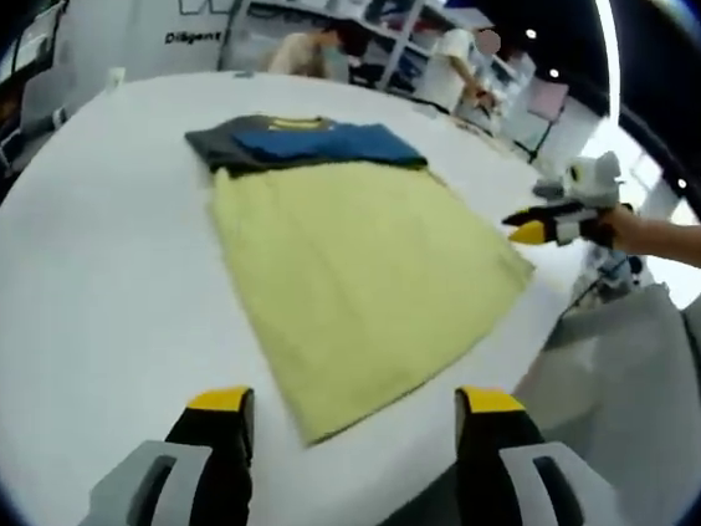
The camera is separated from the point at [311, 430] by 15 centimetres.
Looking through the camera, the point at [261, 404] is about 16 centimetres away.
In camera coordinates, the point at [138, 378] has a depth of 14 centimetres.
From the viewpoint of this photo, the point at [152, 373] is 15 centimetres away.
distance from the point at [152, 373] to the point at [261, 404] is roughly 9 centimetres
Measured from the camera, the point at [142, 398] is 13 centimetres away.
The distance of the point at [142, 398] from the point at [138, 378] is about 2 centimetres.
